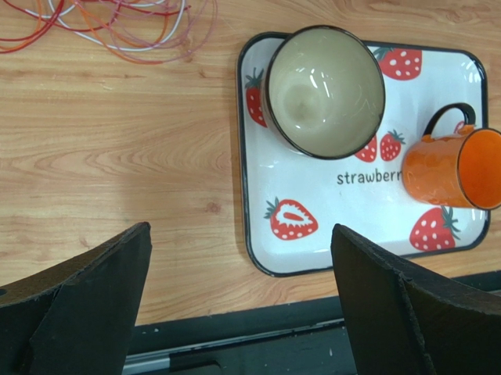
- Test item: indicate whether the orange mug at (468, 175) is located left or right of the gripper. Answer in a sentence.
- With the gripper as reference, the orange mug at (468, 175) sits to the right.
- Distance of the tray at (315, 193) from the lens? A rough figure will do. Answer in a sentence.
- The tray at (315, 193) has a depth from the camera of 40 centimeters.
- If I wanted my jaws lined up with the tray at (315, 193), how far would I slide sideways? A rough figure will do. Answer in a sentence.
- Compared with the fingertips, the tray at (315, 193) sits off to the side by 8 centimeters right.
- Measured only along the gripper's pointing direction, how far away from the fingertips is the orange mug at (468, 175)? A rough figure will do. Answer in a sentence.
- To be level with the orange mug at (468, 175), the gripper must still advance 19 centimeters.
